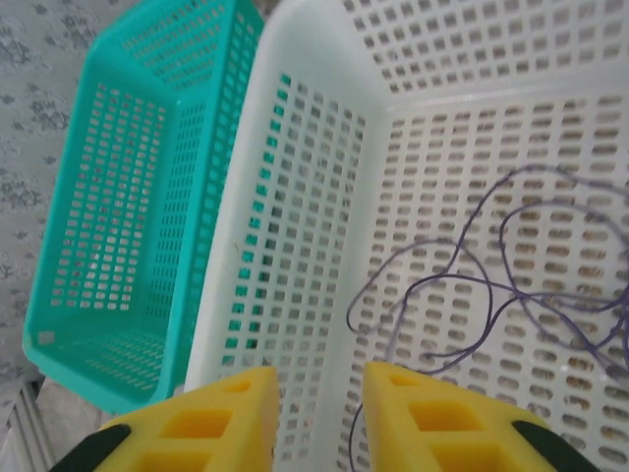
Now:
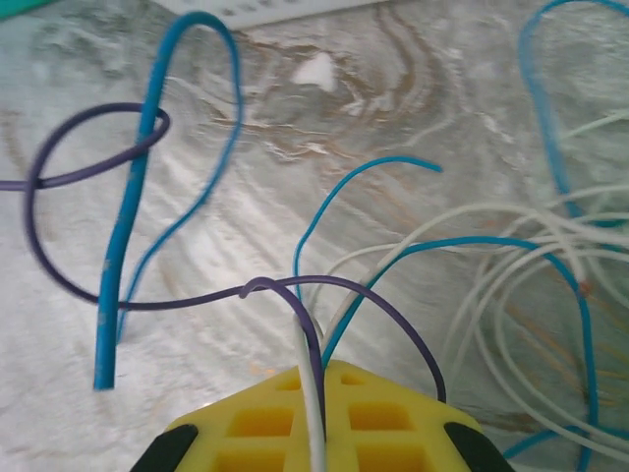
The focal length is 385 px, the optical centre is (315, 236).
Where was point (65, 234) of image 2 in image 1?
out of view
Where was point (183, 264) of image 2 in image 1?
out of view
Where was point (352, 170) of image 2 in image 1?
out of view
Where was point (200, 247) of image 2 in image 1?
out of view
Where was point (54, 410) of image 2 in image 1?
out of view
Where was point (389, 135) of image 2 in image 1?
out of view
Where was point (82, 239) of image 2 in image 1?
out of view
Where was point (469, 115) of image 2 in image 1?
out of view
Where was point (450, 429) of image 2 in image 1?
on the gripper
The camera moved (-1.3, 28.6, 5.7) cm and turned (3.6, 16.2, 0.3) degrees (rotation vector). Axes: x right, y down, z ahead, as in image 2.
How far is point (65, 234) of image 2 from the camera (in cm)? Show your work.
Same point in image 1: out of view, so can't triangulate
Depth: about 20.2 cm
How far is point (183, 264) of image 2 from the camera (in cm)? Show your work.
Same point in image 1: out of view, so can't triangulate
Depth: about 16.9 cm
